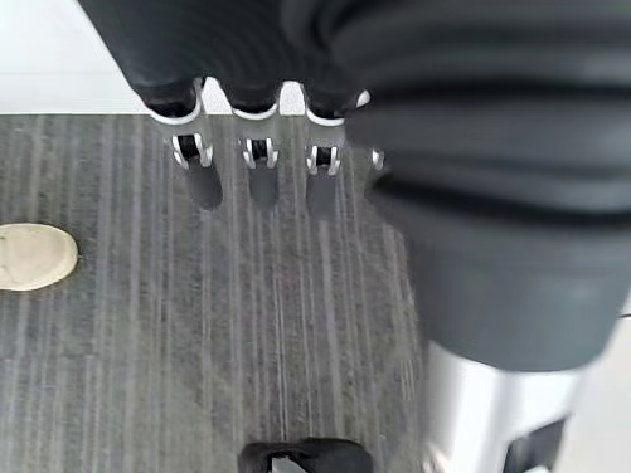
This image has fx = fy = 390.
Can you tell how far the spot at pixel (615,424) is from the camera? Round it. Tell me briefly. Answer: The spot at pixel (615,424) sits 39 centimeters from the camera.
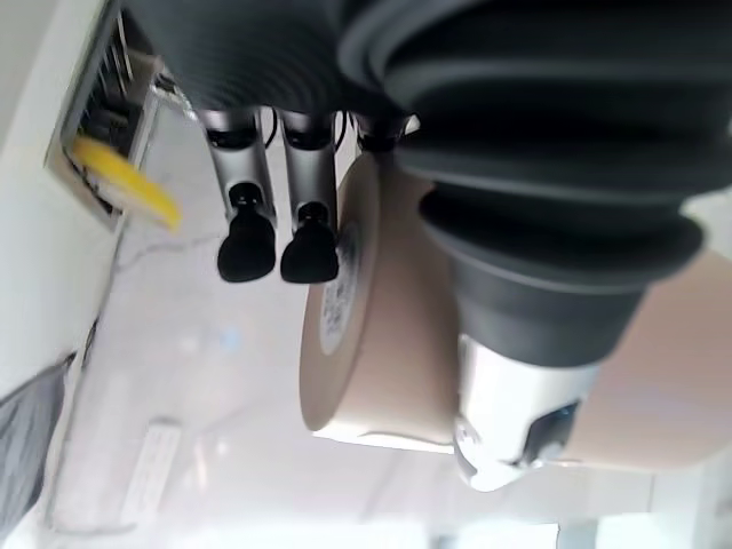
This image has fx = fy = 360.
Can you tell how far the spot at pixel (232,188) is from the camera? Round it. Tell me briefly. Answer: The spot at pixel (232,188) sits 12 centimeters from the camera.
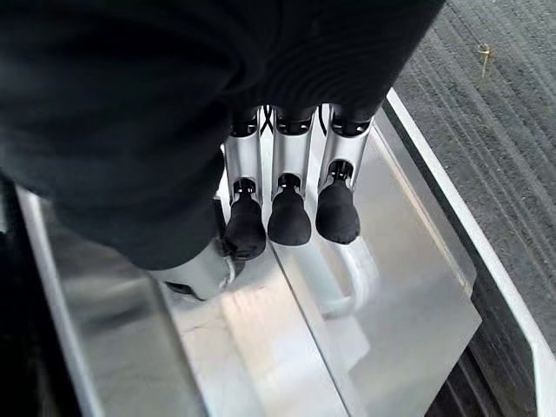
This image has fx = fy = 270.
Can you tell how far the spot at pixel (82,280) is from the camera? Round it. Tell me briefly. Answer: The spot at pixel (82,280) sits 11 centimeters from the camera.
